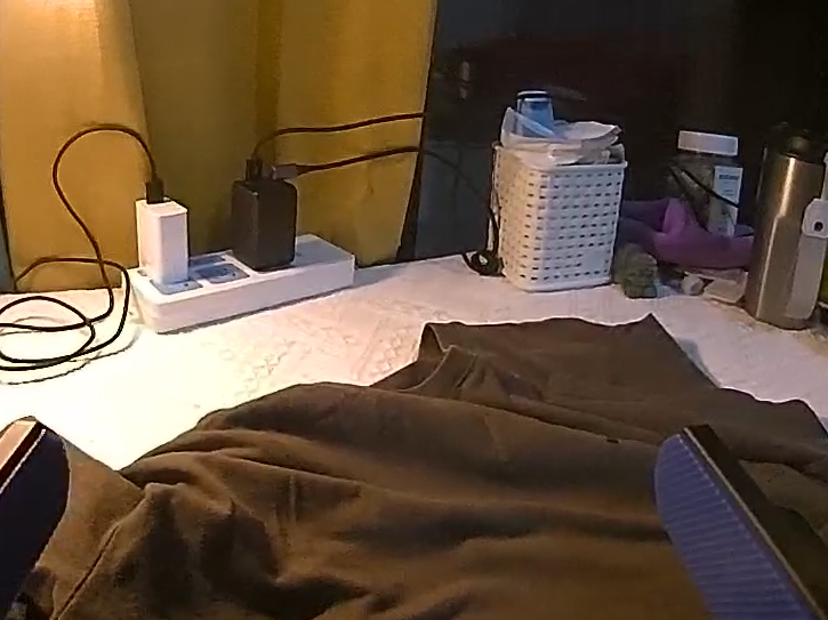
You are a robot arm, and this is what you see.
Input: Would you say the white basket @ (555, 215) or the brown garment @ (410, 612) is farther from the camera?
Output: The white basket lies farther out.
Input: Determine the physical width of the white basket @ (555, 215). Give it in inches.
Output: Probably around 4.3 inches.
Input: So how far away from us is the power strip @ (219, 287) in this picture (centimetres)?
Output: Depth: 52.9 centimetres.
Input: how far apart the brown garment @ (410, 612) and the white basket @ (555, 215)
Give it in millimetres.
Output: Best guess: 395 millimetres.
